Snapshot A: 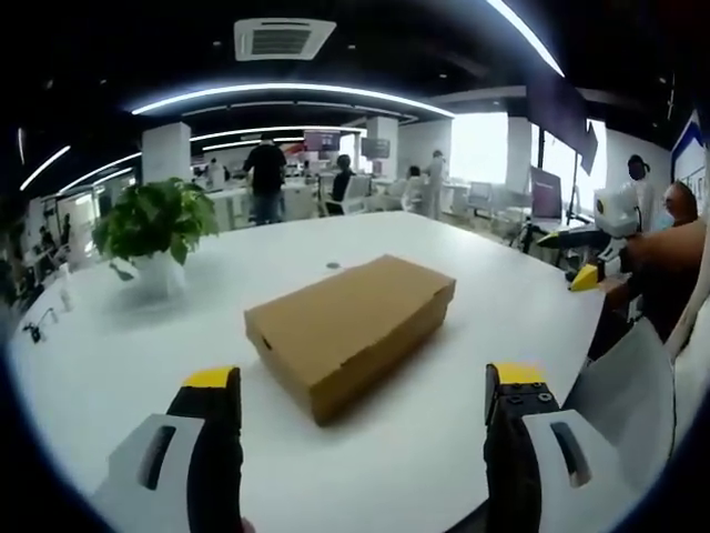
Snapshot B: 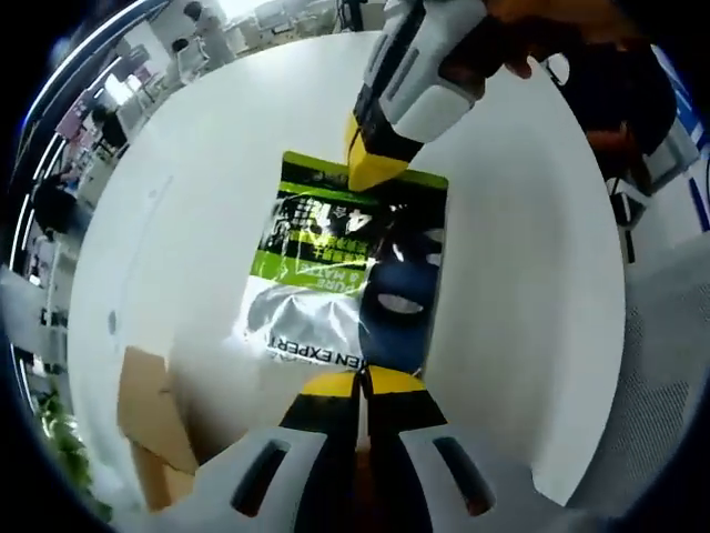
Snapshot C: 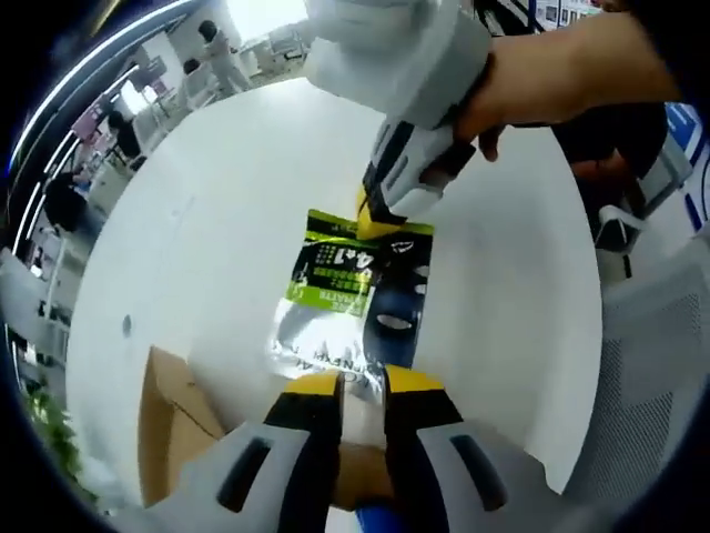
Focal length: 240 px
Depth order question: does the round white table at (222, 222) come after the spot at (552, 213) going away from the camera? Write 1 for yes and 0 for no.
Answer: 1
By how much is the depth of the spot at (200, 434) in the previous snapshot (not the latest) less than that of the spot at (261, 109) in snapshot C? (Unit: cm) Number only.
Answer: 28.0
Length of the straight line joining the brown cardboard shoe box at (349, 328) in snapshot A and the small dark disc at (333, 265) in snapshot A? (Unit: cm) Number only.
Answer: 38.9
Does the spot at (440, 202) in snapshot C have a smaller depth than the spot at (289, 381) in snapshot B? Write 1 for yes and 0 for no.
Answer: 0
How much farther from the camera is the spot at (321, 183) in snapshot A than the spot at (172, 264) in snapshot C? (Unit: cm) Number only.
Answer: 303.7
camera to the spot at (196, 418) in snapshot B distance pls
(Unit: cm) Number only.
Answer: 13.4
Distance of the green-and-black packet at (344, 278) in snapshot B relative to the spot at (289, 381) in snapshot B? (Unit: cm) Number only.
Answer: 7.9
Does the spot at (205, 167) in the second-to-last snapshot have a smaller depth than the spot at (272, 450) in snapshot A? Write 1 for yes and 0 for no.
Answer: 0
